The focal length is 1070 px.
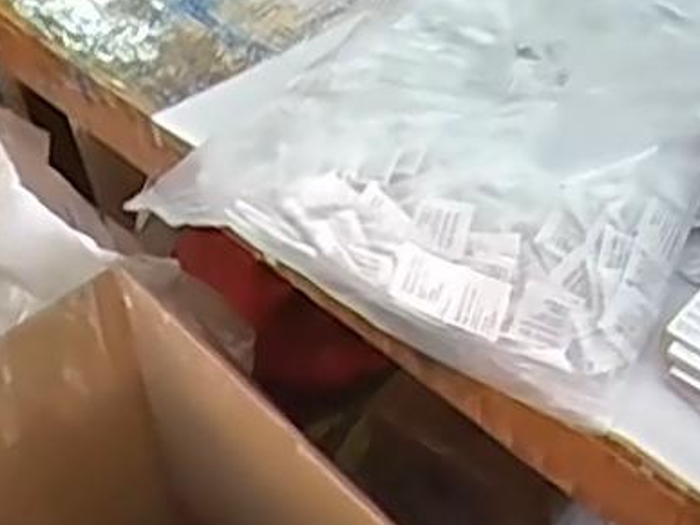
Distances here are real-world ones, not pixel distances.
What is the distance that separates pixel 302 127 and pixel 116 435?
0.44 meters

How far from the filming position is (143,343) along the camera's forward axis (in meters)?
1.04

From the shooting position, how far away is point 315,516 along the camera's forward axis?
91.7 cm

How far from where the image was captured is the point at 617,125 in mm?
796

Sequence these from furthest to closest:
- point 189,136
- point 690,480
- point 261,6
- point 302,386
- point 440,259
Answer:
point 302,386 > point 261,6 > point 189,136 > point 440,259 > point 690,480

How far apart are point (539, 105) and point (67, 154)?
2.191 ft

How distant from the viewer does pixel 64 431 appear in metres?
1.01

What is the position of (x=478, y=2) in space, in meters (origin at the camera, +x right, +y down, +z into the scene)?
(0.108, -0.218, 0.900)

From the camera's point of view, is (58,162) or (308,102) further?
(58,162)

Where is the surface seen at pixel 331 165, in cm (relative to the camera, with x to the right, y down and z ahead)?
(-1.3, -6.9, 76.6)

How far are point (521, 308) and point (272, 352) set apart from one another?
63.9 cm

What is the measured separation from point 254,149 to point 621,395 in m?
0.33

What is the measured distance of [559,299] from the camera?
693mm

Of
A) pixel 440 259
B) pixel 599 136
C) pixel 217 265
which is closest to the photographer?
pixel 440 259

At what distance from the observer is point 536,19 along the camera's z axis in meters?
0.90

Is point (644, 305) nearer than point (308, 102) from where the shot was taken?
Yes

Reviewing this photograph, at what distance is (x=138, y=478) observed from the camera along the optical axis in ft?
3.72

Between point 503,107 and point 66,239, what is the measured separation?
0.50m

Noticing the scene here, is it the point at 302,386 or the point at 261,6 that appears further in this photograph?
the point at 302,386

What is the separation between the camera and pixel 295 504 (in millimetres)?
934

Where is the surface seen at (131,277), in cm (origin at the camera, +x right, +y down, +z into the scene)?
(-20.6, 1.5, 101.6)

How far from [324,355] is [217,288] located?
156 mm

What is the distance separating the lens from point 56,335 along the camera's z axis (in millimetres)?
993
